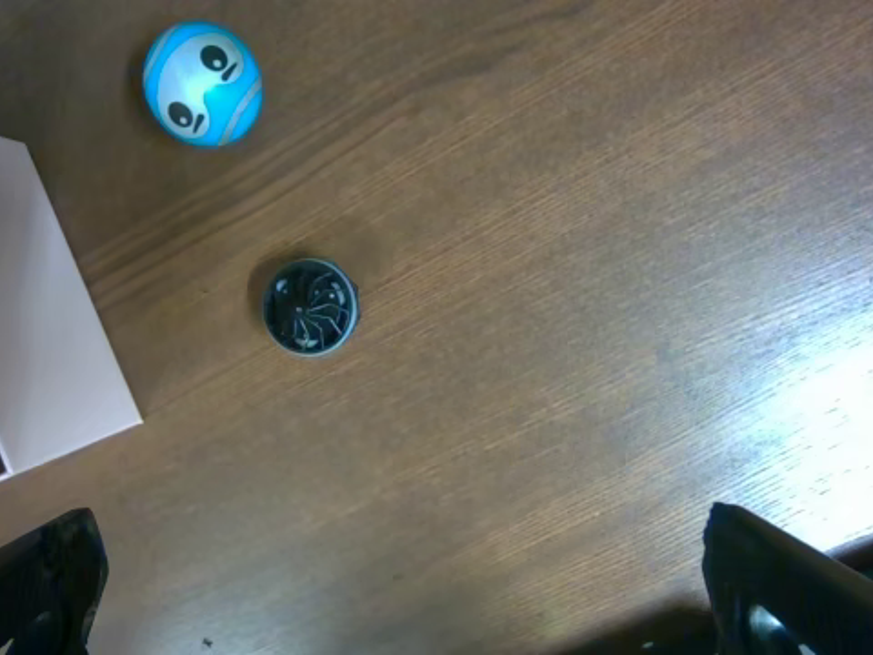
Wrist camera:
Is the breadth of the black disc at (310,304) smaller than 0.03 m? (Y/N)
N

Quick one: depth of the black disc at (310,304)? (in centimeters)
31.7 cm

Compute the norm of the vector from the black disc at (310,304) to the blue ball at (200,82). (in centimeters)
12.1 cm

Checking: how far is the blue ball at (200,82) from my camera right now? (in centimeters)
28.3 cm

